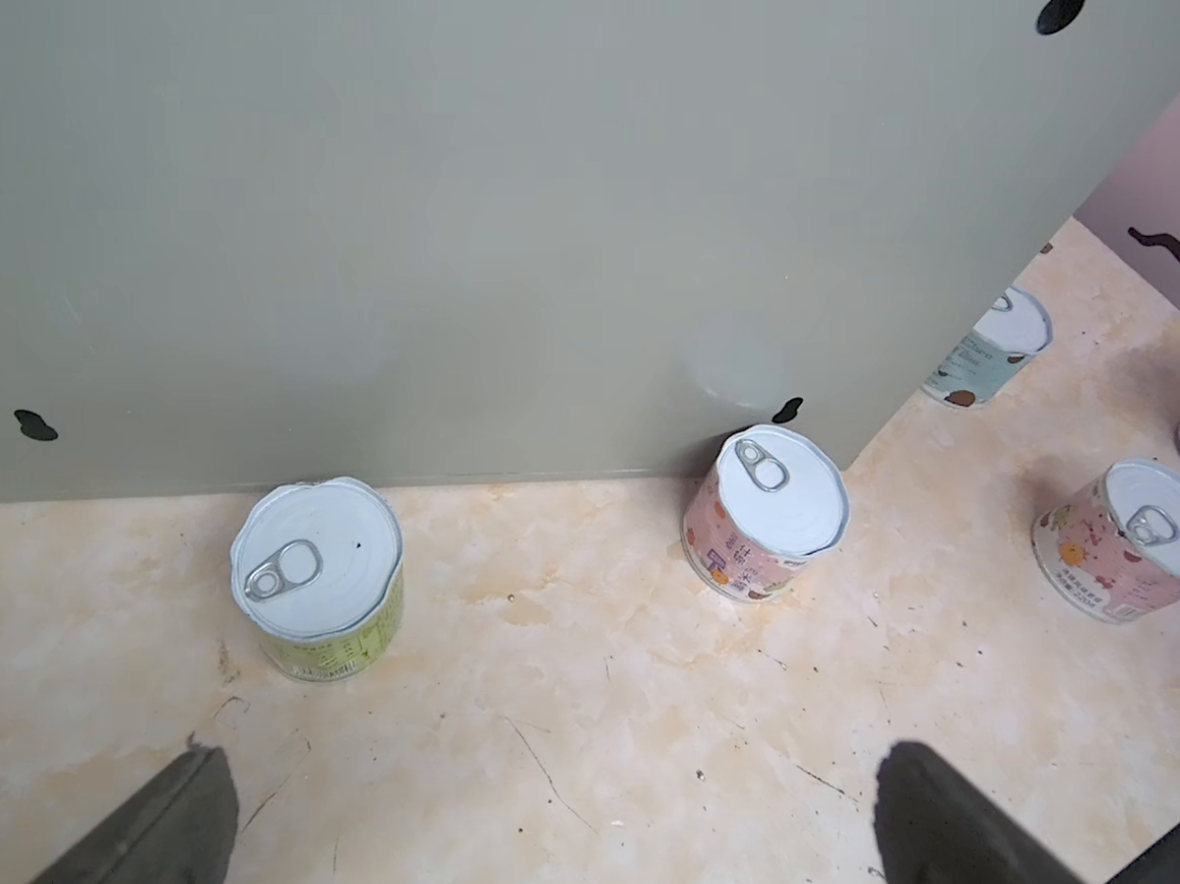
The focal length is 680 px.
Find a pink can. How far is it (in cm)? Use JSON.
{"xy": [770, 503], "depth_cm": 36.1}
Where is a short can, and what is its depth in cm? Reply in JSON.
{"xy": [1136, 546], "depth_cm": 38.3}
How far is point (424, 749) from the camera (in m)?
0.33
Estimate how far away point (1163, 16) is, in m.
0.23
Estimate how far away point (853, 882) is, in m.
0.32
